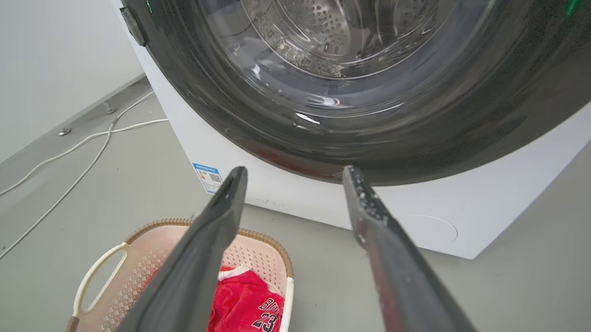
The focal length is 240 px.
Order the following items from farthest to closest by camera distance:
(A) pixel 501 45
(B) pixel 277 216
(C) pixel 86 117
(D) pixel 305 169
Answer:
(C) pixel 86 117
(B) pixel 277 216
(D) pixel 305 169
(A) pixel 501 45

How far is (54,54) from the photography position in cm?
80.5

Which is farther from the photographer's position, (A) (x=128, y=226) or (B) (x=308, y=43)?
(A) (x=128, y=226)

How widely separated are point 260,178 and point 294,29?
28.8 centimetres

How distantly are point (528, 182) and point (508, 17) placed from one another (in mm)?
236

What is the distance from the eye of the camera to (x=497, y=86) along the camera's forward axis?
0.213 meters

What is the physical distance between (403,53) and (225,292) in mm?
467

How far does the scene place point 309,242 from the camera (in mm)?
557

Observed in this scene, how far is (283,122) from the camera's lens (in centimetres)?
33.9

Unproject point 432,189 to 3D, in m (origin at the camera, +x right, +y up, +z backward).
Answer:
(0.211, -0.036, -0.379)

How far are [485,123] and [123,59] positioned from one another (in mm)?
1323

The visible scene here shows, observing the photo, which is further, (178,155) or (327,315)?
(178,155)

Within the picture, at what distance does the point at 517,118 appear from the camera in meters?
0.215

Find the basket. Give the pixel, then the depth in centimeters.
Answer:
(138, 266), 43.0 centimeters

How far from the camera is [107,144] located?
0.907 m

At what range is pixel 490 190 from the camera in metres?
0.348

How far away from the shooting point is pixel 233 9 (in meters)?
0.294

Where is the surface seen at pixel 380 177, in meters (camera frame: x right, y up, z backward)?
(0.111, -0.015, -0.322)
